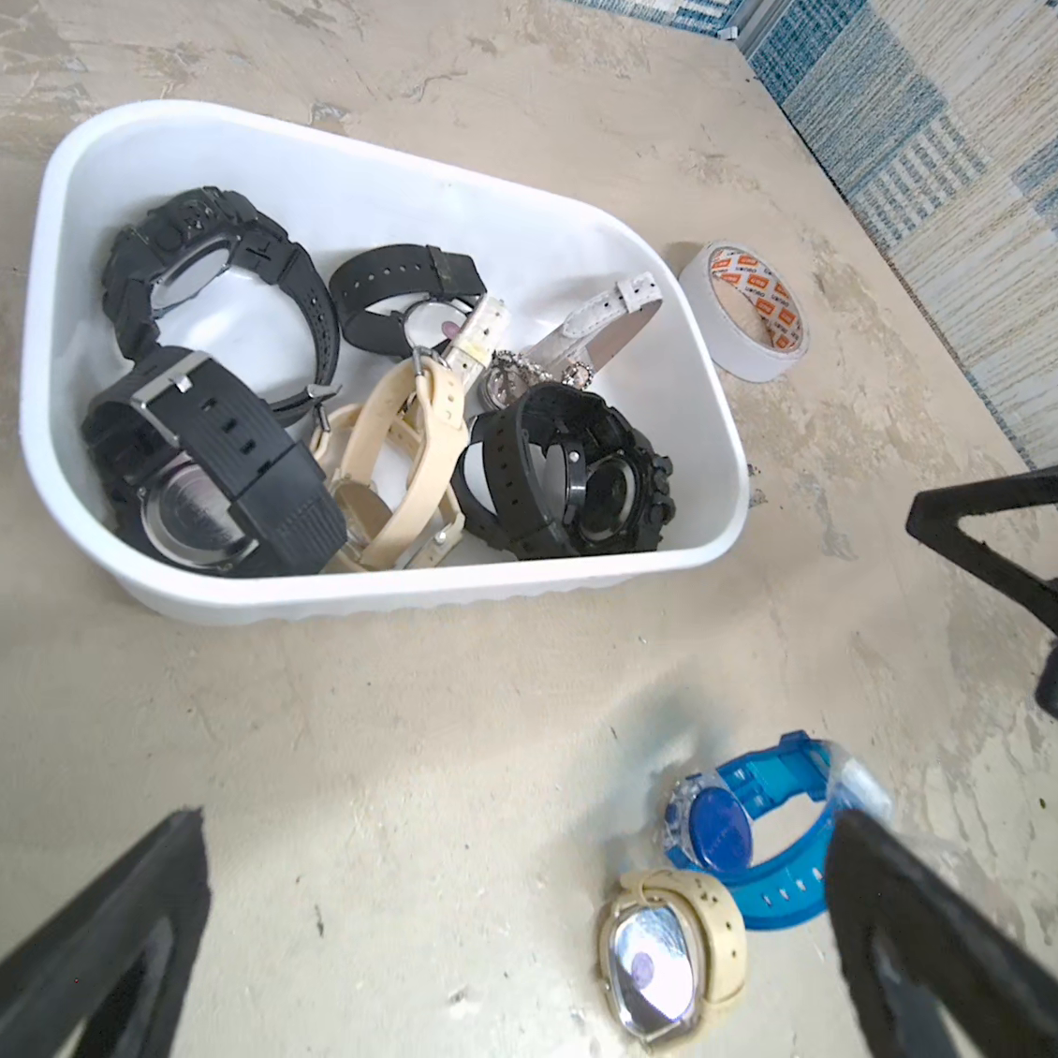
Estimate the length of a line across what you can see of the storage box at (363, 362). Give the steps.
Physical size: about 24.2 cm
Edge pixels: (22, 362), (709, 362)
Apparent size = 709 - 22 = 687 px
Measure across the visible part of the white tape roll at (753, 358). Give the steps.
Physical size: about 9.4 cm
Edge pixels: (715, 243), (775, 378)
Apparent size = sqrt((775 - 715)^2 + (378 - 243)^2) = 148 px
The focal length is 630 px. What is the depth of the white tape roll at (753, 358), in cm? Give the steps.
Distance from the camera = focal length * physical size / apparent size = 630 * 9.4 / 148 = 40.0 cm
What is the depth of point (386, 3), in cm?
39.6
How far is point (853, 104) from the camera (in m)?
0.611
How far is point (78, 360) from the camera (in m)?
0.185
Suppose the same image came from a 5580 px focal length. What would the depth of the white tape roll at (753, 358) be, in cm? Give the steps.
Distance from the camera = focal length * physical size / apparent size = 5580 * 9.4 / 148 = 354.4 cm
